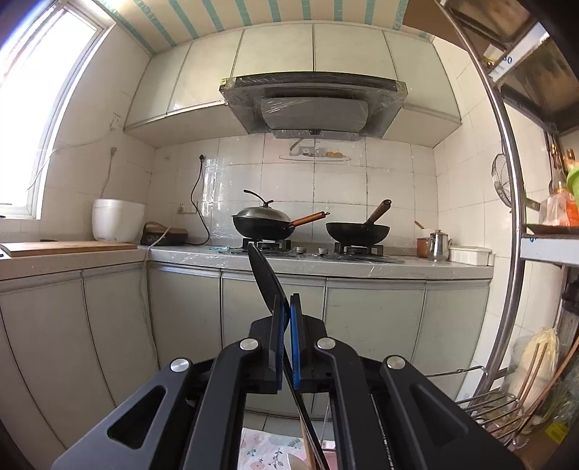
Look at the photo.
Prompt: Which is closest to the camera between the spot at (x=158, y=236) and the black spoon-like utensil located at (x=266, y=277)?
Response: The black spoon-like utensil located at (x=266, y=277).

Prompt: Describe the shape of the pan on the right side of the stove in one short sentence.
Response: It is round and bowl-like with a long handle sticking up at an angle.

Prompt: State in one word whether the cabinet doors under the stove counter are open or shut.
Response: Shut

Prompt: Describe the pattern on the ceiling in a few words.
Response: Green stripes on a pale background

